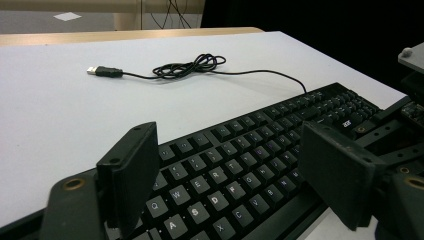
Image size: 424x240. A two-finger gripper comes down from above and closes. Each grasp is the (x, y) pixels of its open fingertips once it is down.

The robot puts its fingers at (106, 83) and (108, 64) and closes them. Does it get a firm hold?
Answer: No

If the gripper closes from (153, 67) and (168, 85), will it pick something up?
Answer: Yes

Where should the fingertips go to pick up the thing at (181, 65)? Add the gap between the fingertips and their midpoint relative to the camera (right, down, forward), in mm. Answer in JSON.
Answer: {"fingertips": [[170, 62], [186, 86]], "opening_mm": 72, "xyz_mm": [-54, -72, 338]}

